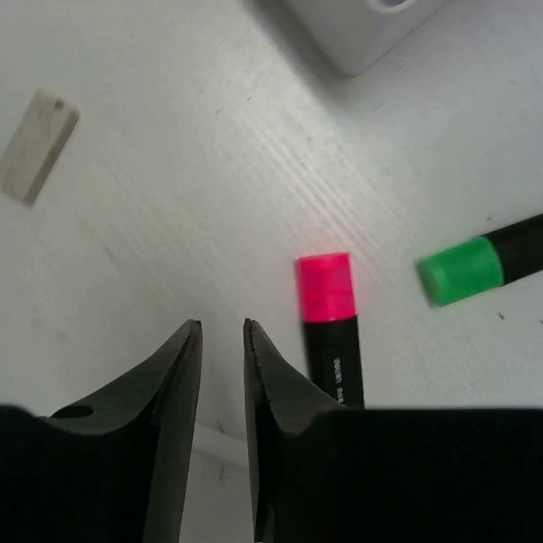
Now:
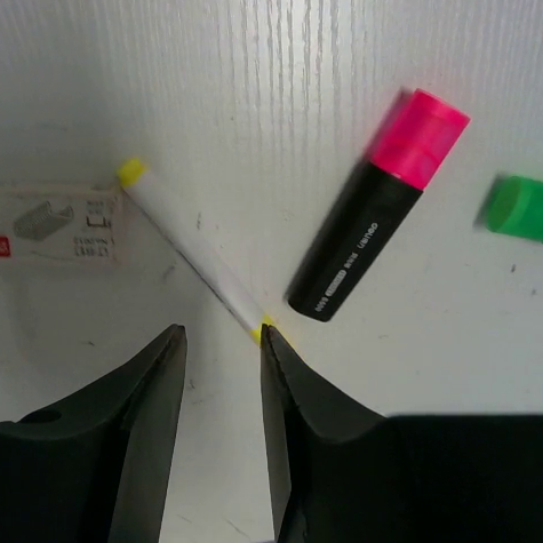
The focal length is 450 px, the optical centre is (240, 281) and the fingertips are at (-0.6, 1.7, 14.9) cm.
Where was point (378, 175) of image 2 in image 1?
[317, 327]
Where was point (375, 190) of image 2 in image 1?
[322, 337]
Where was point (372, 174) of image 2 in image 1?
[311, 329]
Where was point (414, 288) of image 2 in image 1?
[427, 380]
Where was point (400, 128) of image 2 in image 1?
[308, 288]
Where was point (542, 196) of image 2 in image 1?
[452, 261]
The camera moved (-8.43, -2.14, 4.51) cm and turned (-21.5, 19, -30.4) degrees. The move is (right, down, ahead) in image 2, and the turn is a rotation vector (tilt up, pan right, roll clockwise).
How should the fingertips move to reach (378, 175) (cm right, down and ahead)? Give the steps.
Match in image 1: (317, 327)
Lens distortion: small
With the camera's turn undone = (317, 327) rotated by (21.5, -19, 30.4) degrees = (183, 155)
Shift in x = 183 - 378 = -195 px
Pixels from centre = 183 - 240 = -57 px
Depth = (focal length · move right - pixels from centre · move ahead) / shift = (450 · (-8.43) - (-57) · 4.51) / (-195) = (-3793.5 - (-257.07)) / (-195) = -3536.43 / (-195) = 18.1 cm
Right of the camera = (x - centre x) · depth / focal length = (378 - 240) · 18.1 / 450 = 5.6 cm
Down from the camera = (y - centre y) · depth / focal length = (175 - 281) · 18.1 / 450 = -4.3 cm
From the fingertips = (right, down, depth) - fingertips = (5.6, -4.3, 18.1) - (-0.6, 1.7, 14.9) = (6.2, -6.0, 3.2) cm
Between the fingers? no
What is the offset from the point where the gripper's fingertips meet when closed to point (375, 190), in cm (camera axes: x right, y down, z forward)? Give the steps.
Match in image 1: (322, 337)
Lens distortion: small
With the camera's turn undone = (322, 337) rotated by (21.5, -19, 30.4) degrees = (182, 167)
Shift in x = 182 - 375 = -193 px
Pixels from centre = 182 - 240 = -58 px
Depth = (focal length · move right - pixels from centre · move ahead) / shift = (450 · (-8.43) - (-58) · 4.51) / (-193) = (-3793.5 - (-261.58)) / (-193) = -3531.92 / (-193) = 18.3 cm
Right of the camera = (x - centre x) · depth / focal length = (375 - 240) · 18.3 / 450 = 5.5 cm
Down from the camera = (y - centre y) · depth / focal length = (190 - 281) · 18.3 / 450 = -3.7 cm
From the fingertips = (right, down, depth) - fingertips = (5.5, -3.7, 18.3) - (-0.6, 1.7, 14.9) = (6.1, -5.4, 3.4) cm
Between the fingers? no
